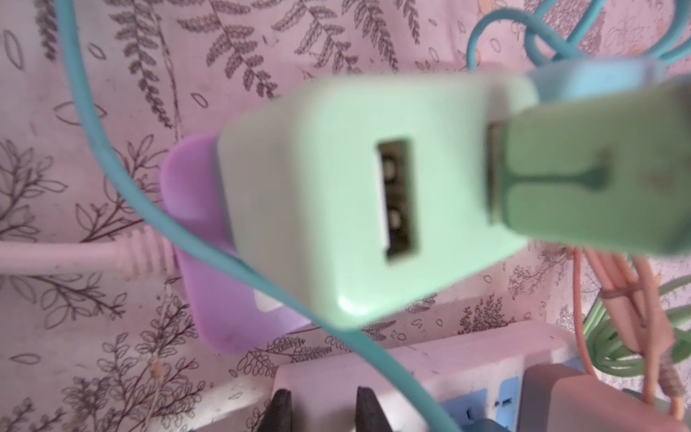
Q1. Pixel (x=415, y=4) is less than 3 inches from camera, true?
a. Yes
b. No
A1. b. No

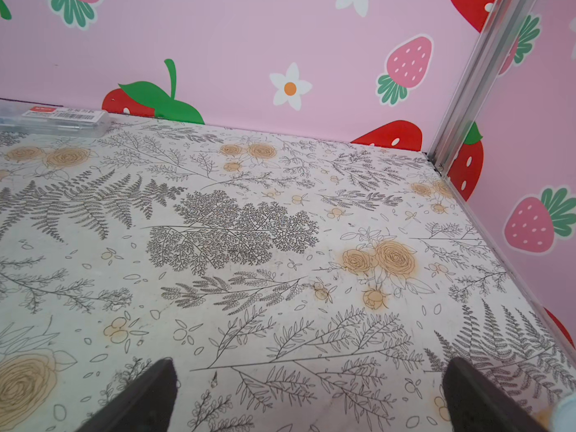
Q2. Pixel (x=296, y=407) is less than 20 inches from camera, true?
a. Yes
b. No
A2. a. Yes

